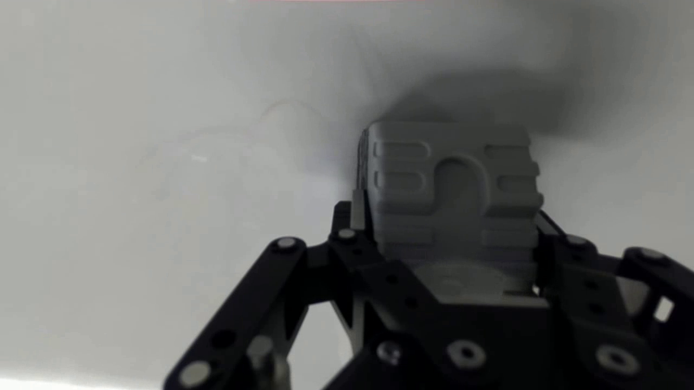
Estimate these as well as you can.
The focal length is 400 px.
Operator: How far does point (296, 196) lie from the point of view of this shot, in millimeters? Leave out the unit.
Robot: 200
Operator: What's farther from the viewpoint: point (297, 150) or point (471, 137)?
Robot: point (297, 150)
Operator: Which is nearer in depth, point (386, 198) or point (376, 67)?
Robot: point (386, 198)
Operator: Give me the depth of point (332, 77). Give it in millimeters. Leave out the unit.
Robot: 172
